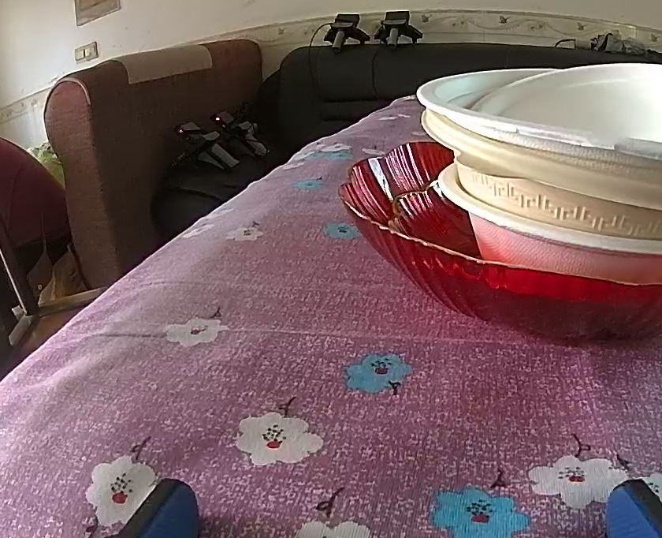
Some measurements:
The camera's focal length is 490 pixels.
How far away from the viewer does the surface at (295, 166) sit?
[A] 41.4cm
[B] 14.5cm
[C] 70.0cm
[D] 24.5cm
A
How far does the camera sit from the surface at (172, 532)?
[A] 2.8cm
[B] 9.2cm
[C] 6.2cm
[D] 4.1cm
B
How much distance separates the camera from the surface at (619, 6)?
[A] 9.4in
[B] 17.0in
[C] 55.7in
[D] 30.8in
C
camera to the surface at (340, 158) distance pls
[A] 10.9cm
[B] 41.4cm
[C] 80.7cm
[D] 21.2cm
B
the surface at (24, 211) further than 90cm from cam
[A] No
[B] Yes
B
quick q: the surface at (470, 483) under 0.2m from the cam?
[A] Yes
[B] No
A
